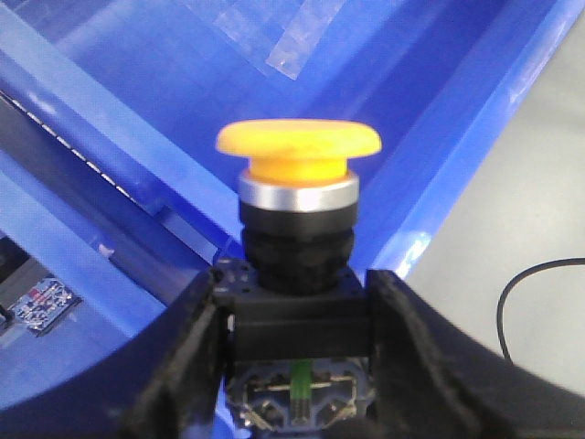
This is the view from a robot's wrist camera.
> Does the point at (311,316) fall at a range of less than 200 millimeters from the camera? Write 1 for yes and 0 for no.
1
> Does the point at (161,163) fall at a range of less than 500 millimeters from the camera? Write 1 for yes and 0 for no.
1
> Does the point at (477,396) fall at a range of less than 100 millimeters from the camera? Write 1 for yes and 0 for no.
1
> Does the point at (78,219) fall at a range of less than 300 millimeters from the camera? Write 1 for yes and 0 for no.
1
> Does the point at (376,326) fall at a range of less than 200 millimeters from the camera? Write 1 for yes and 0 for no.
1
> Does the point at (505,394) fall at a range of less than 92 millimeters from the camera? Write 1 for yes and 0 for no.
1
